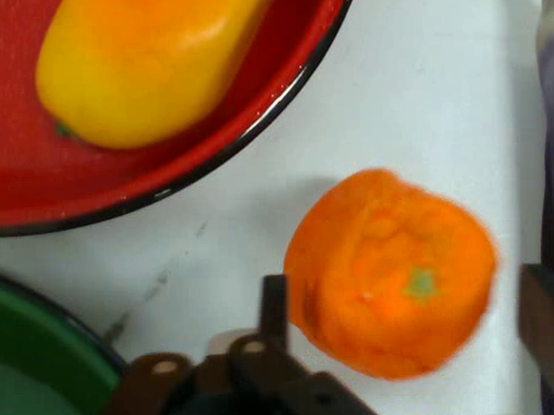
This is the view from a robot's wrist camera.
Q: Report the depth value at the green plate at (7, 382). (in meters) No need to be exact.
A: 0.25 meters.
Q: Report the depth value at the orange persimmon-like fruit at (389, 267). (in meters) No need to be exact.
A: 0.19 meters.
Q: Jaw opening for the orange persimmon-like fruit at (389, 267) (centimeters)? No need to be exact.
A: 6 centimeters.
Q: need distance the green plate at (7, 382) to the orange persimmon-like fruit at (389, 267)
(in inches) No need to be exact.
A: 5 inches.
